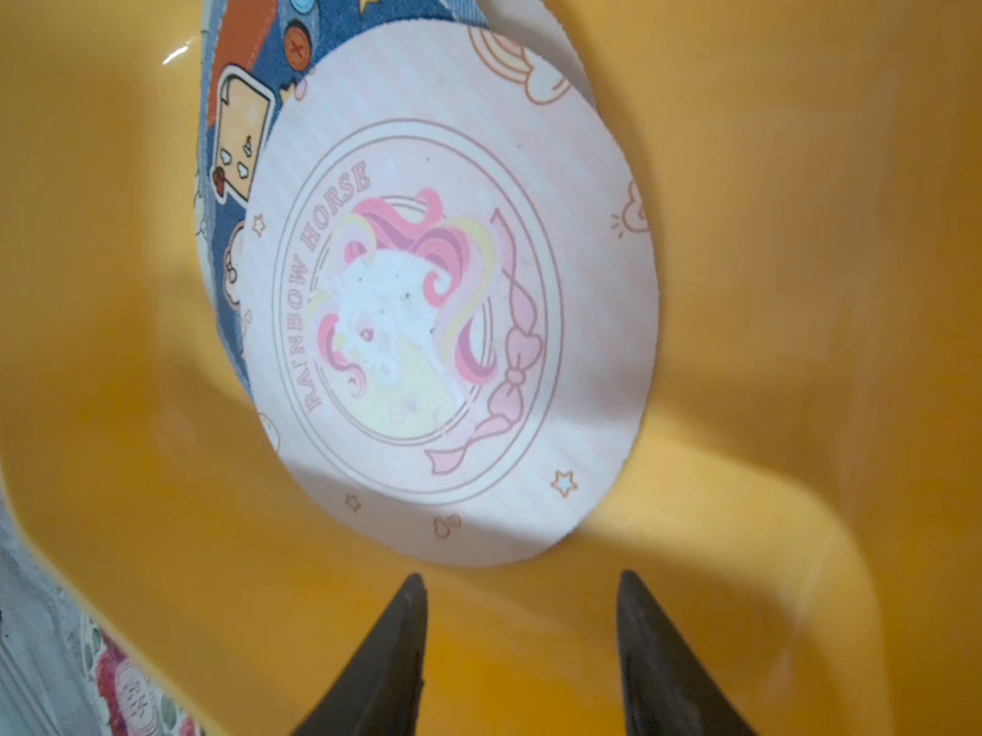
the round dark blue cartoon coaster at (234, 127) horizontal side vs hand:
Left.
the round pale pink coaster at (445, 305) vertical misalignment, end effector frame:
Up: 4 centimetres.
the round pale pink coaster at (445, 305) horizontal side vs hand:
Left.
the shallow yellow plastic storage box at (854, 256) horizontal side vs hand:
Right.
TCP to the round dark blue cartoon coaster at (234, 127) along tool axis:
13 centimetres.
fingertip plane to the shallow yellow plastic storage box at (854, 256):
4 centimetres.
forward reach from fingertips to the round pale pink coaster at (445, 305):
6 centimetres.
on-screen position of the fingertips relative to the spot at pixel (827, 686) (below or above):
Above.
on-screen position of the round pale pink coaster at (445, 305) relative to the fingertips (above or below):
Above.
